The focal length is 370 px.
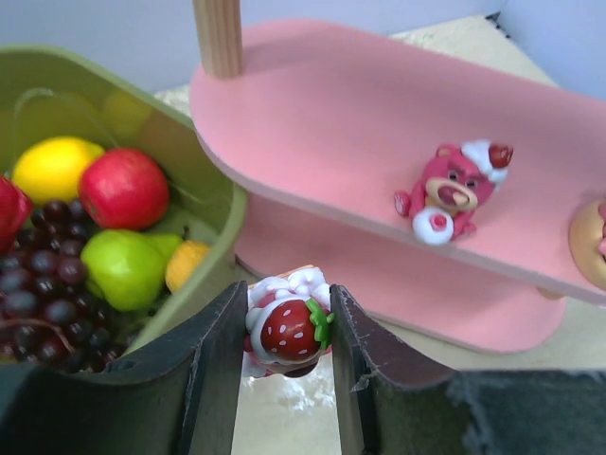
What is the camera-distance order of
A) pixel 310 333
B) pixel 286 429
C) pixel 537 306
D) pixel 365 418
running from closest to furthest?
pixel 365 418 → pixel 310 333 → pixel 286 429 → pixel 537 306

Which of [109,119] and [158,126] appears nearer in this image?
[158,126]

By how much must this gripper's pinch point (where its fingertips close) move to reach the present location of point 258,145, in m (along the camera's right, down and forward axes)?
(-0.026, -0.080, 0.095)

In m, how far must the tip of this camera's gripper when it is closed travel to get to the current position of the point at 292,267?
0.24

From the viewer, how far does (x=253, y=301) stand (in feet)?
0.47

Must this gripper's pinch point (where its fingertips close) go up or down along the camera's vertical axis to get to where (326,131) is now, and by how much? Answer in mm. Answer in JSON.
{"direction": "up", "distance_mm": 93}

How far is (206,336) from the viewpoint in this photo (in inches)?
3.57

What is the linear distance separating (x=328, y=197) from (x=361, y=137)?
0.06 meters

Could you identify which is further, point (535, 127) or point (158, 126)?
point (158, 126)

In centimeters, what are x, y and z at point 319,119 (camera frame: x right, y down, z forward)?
(0.7, -7.8, 26.0)

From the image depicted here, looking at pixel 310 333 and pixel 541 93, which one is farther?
pixel 541 93

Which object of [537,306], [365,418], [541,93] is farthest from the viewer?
[537,306]

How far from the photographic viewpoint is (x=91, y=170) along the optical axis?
321 millimetres

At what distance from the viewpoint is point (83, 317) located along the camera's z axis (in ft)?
0.94

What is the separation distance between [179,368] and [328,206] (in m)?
0.17

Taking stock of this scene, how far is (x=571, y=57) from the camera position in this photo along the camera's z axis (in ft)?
2.08

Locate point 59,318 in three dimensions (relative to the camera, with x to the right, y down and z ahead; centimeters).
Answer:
(-18.2, 6.4, 26.6)

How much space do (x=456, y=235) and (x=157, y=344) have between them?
0.17 m

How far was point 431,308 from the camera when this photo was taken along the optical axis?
378 millimetres

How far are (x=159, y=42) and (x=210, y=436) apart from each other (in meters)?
0.49

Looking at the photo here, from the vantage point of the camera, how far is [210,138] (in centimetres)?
24.2

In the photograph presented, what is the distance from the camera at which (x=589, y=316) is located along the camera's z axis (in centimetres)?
42.2

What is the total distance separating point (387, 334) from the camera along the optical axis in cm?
9.4

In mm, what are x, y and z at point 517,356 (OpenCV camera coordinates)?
(223, 135, 391)

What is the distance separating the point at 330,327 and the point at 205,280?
0.403 ft

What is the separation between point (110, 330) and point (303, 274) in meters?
0.24

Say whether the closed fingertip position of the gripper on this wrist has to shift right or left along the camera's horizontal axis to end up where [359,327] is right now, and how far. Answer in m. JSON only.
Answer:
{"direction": "right", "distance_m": 0.021}
